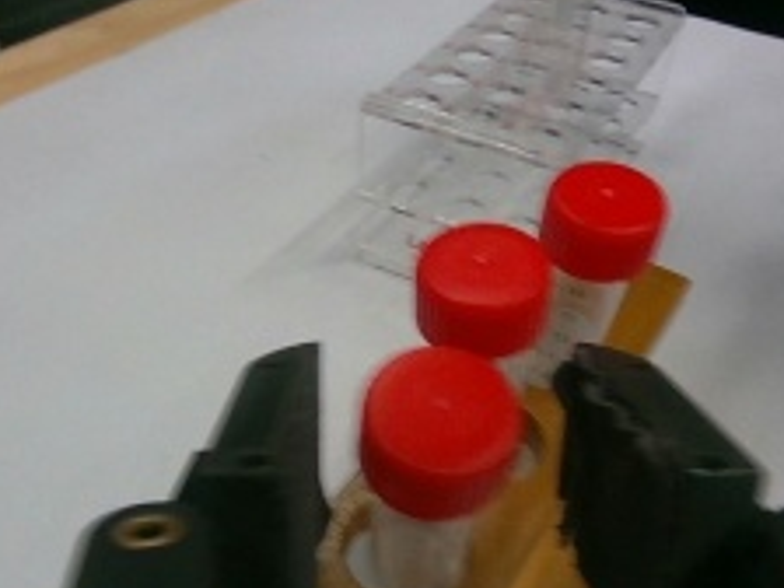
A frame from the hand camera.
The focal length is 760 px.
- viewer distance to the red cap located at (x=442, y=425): 81 mm.
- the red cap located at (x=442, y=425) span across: 17 mm.
